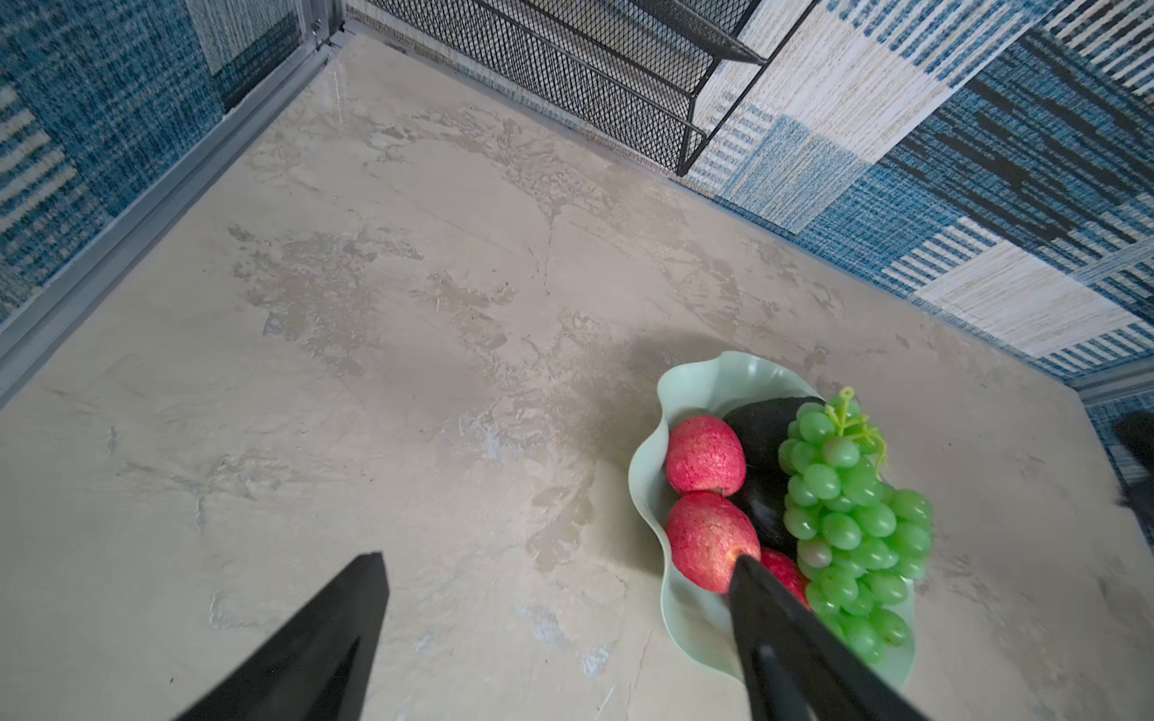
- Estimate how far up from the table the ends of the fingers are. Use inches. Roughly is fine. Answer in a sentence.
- The fingertips are 7 inches off the table.
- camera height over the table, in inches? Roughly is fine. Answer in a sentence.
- The lens's height over the table is 11 inches.
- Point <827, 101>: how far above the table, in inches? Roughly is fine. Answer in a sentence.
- Measured up from the table, point <827, 101> is at 5 inches.
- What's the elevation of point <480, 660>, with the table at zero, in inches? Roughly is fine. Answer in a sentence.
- Measured up from the table, point <480, 660> is at 0 inches.
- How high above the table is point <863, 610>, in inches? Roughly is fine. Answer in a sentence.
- Measured up from the table, point <863, 610> is at 3 inches.
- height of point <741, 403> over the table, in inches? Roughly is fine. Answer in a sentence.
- Relative to the table, the height of point <741, 403> is 2 inches.
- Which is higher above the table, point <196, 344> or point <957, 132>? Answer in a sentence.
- Of point <196, 344> and point <957, 132>, point <957, 132> is higher.
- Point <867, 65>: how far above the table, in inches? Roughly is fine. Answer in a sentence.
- Measured up from the table, point <867, 65> is at 7 inches.
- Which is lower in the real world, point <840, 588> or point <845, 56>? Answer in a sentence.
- Of point <840, 588> and point <845, 56>, point <840, 588> is lower.
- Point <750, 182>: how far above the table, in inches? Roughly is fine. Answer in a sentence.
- Measured up from the table, point <750, 182> is at 1 inch.
